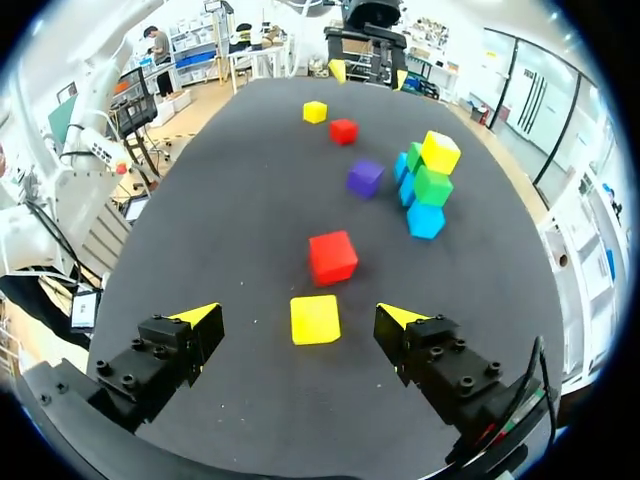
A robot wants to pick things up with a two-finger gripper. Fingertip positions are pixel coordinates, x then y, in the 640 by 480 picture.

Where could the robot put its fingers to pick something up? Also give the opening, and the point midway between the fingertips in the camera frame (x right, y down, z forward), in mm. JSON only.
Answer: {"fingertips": [[298, 271], [358, 256]], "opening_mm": 54, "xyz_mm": [20, 26, 177]}

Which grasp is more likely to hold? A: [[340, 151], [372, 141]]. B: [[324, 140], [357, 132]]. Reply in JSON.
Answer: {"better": "B", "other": "misses"}

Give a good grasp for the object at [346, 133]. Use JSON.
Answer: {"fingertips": [[331, 140], [358, 135]]}

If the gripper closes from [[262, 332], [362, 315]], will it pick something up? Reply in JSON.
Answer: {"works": true}

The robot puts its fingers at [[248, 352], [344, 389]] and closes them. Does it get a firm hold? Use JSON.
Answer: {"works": false, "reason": "misses"}

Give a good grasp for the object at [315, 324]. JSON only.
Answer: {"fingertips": [[278, 328], [347, 320]]}

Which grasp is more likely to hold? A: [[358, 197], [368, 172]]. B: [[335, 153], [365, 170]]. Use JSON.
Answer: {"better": "A", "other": "finger_hits_object"}

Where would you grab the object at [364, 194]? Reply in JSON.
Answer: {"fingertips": [[346, 173], [383, 194]]}

